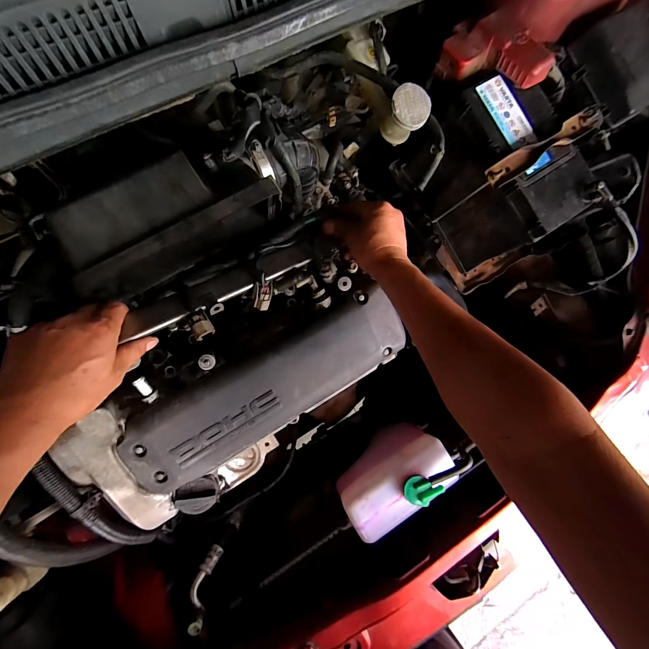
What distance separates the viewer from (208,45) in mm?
267

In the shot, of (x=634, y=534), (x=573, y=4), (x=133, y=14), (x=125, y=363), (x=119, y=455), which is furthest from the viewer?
(x=573, y=4)

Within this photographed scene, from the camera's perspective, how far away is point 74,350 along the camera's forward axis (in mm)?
279

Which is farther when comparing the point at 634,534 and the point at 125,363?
the point at 125,363

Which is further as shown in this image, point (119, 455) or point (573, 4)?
point (573, 4)

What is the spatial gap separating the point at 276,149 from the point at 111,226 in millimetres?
197

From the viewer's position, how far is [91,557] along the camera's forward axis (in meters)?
0.448

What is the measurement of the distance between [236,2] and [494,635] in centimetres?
197.5

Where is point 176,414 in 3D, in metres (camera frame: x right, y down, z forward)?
(-0.182, 0.110, 0.401)

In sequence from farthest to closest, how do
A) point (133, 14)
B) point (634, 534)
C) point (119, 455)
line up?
point (119, 455) > point (133, 14) > point (634, 534)

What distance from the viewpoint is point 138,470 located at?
0.408 metres

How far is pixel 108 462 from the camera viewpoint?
39.9cm

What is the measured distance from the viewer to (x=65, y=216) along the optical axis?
0.324 metres

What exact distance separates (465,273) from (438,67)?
342 mm

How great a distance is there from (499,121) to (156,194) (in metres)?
0.449

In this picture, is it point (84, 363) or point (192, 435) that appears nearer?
point (84, 363)

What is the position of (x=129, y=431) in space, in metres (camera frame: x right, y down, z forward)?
(-0.236, 0.129, 0.395)

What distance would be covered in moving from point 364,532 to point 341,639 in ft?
0.410

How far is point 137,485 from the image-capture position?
16.23 inches

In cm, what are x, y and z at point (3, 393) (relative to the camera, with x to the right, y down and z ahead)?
(-24.7, 5.3, 25.1)

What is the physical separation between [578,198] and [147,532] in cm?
76.6

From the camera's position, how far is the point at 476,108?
1.442 ft

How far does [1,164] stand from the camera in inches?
10.13
